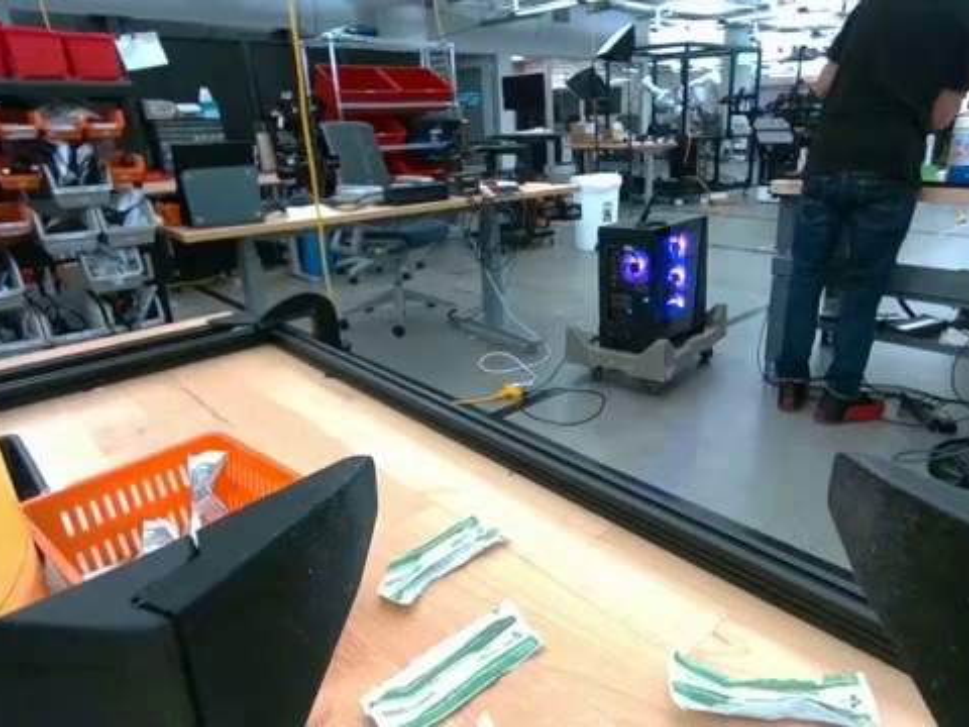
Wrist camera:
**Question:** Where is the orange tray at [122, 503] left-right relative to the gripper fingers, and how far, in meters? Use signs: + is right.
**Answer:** -0.252

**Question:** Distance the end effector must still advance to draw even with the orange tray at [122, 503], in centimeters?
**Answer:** 22.6

